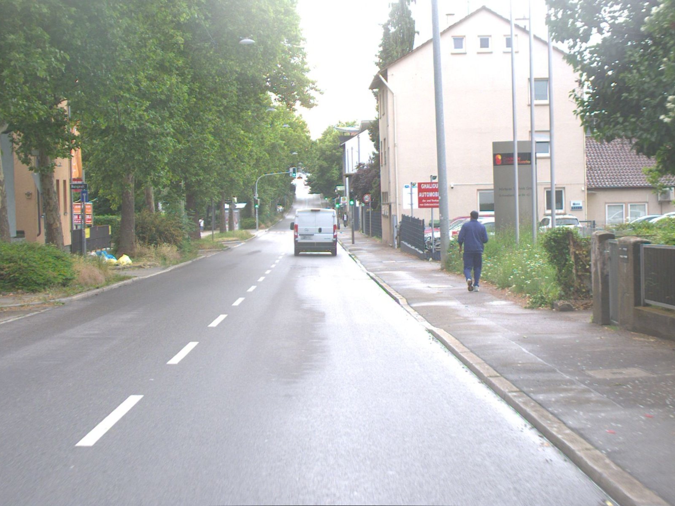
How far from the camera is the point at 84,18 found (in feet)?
95.8

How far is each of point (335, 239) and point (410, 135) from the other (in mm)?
12395

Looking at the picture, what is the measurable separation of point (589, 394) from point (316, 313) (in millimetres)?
12967

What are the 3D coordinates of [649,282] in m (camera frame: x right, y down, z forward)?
(4.04, 0.38, 18.75)

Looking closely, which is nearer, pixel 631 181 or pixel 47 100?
pixel 47 100

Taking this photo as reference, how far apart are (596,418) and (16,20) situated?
64.9ft

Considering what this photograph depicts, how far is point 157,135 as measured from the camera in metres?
47.6

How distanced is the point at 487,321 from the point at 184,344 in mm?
5998

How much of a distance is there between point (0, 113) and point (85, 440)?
70.7 feet

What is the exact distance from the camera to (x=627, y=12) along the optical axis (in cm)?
1599

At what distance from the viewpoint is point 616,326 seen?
68.2 ft

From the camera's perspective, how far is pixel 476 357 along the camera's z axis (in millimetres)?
16169

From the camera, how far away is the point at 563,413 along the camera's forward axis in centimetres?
1128

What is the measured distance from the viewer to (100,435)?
1053 cm

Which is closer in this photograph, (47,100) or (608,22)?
(608,22)

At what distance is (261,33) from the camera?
51.0m

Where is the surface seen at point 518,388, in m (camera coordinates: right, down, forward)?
(1.65, 1.22, 13.21)

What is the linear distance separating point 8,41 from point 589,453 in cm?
2149

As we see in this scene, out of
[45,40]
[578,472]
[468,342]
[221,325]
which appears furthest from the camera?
[45,40]

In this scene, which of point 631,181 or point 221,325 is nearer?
point 221,325

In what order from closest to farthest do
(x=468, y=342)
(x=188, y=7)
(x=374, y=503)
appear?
1. (x=374, y=503)
2. (x=468, y=342)
3. (x=188, y=7)

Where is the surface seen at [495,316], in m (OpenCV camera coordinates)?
(2.61, 1.03, 23.86)

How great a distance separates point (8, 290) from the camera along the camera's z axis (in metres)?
29.0
